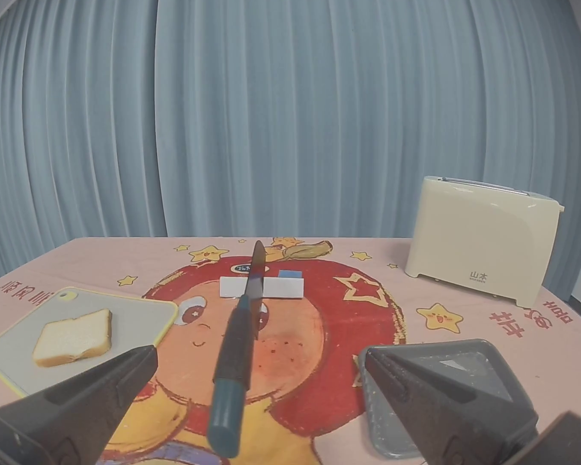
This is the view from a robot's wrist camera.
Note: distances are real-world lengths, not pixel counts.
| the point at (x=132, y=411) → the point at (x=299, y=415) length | 139 millimetres |
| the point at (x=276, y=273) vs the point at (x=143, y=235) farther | The point at (x=143, y=235) |
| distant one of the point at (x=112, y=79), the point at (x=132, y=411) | The point at (x=112, y=79) |
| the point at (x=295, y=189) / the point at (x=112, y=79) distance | 1077 millimetres |
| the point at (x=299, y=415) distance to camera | 142 millimetres |
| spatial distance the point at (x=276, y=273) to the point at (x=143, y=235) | 1003 millimetres |
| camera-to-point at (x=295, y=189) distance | 967 millimetres |
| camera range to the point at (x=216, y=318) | 250 millimetres |
